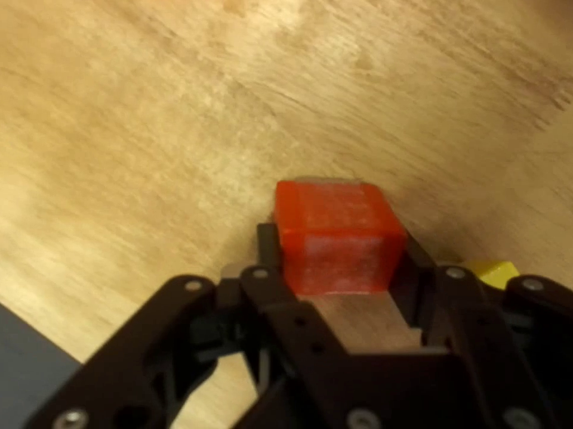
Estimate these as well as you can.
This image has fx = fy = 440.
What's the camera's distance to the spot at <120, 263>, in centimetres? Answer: 19.4 centimetres
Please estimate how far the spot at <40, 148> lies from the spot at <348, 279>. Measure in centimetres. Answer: 14.4 centimetres
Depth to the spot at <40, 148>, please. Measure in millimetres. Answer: 187 millimetres
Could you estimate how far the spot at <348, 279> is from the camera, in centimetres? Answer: 15.5 centimetres
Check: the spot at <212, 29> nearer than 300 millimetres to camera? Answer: yes
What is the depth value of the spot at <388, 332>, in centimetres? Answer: 19.1 centimetres
